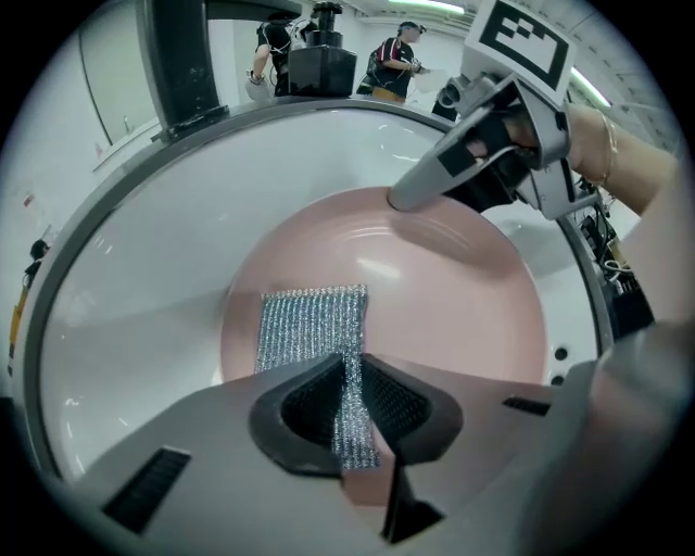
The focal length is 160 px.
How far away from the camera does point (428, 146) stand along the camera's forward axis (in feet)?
0.588

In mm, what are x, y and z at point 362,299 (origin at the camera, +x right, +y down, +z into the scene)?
(11, 18, 131)

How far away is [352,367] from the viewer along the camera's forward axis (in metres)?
0.112

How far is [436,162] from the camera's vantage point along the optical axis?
0.085 m

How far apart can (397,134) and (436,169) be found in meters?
0.161

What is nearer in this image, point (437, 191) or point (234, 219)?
point (437, 191)

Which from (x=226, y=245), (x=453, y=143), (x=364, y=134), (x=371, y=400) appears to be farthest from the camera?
(x=364, y=134)

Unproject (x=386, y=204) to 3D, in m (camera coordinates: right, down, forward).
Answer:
(0.032, -0.063, 0.135)

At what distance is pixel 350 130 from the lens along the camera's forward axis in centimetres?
17.3

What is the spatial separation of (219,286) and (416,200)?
0.572 ft

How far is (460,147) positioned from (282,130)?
0.516 ft

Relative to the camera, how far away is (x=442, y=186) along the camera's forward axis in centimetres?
9.4

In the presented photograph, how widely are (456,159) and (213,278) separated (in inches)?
7.81

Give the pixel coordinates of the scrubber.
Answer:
(311, 332)

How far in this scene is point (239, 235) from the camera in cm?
12.6

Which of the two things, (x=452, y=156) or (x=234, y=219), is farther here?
(x=234, y=219)

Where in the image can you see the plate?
(457, 316)

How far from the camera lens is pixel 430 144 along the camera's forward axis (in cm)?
17.7

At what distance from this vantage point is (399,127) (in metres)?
0.178
